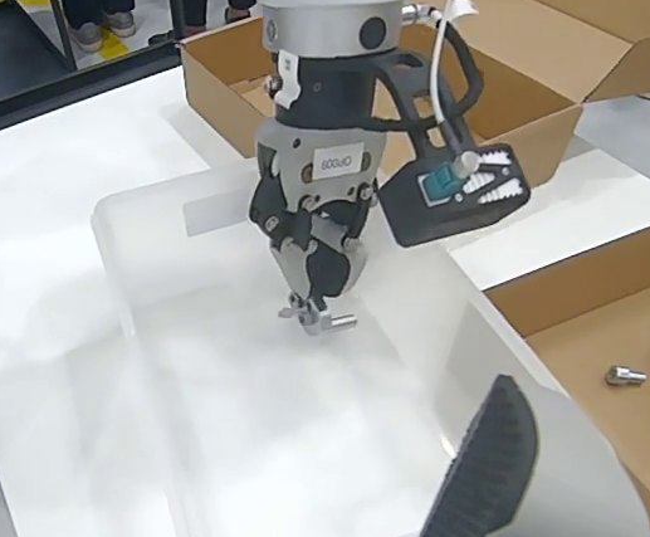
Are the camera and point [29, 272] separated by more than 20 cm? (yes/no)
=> yes
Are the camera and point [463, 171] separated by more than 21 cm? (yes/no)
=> yes
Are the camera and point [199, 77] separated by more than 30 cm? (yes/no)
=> yes
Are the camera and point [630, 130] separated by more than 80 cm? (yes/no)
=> yes
